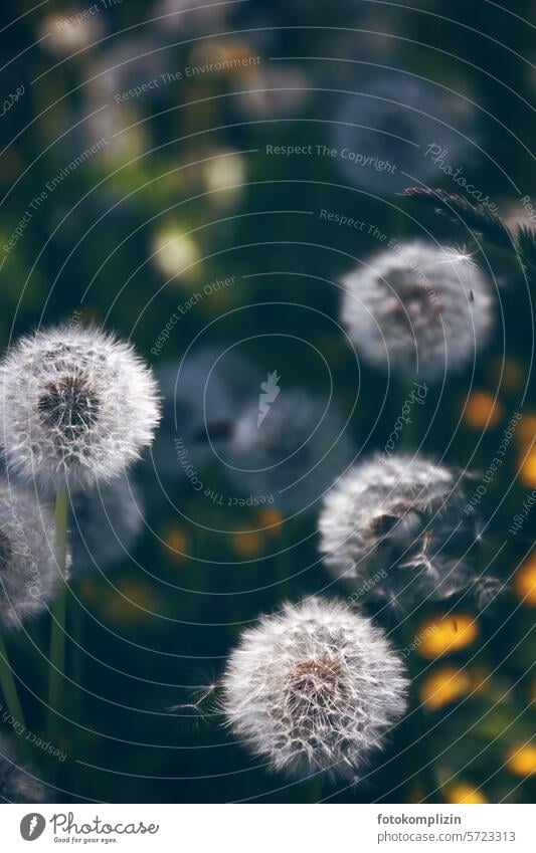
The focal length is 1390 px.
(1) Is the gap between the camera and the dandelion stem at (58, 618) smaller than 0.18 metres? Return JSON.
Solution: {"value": false}
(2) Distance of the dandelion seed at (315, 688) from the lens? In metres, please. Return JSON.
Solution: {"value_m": 0.369}
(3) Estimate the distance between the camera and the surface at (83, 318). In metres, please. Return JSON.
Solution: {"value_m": 0.383}
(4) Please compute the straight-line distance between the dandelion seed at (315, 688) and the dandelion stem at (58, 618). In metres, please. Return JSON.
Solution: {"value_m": 0.074}
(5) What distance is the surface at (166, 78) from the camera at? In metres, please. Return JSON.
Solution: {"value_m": 0.385}
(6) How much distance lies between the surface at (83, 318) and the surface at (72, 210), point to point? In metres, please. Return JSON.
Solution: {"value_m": 0.030}
